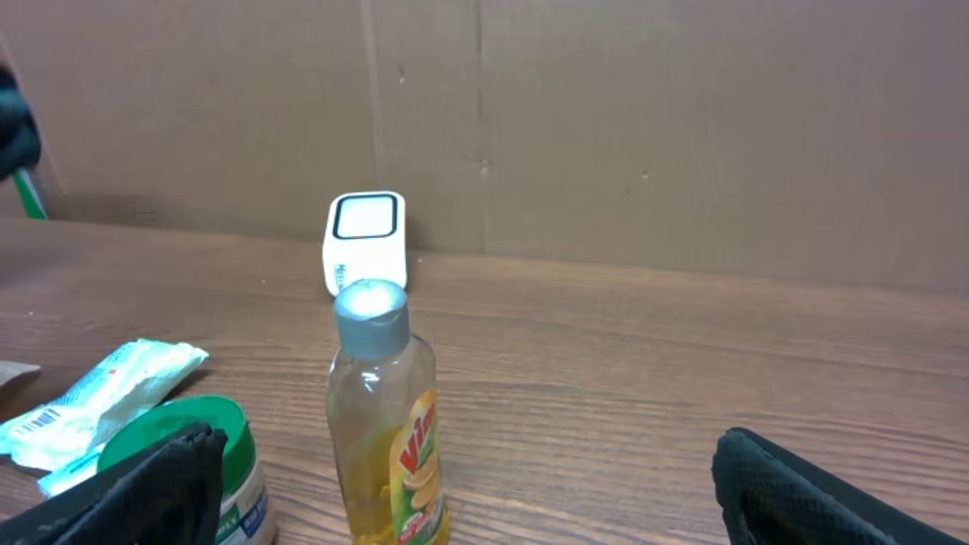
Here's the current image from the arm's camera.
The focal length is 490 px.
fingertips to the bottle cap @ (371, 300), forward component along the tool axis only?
11.0 centimeters from the fingertips.
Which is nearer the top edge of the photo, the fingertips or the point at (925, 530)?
The fingertips are nearer the top of the photo than the point at (925, 530).
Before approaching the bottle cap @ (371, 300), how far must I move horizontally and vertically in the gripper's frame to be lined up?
It's 4.6 centimeters to the left and 2.6 centimeters down in the gripper's frame.
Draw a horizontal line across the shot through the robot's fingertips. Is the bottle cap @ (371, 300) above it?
Yes.
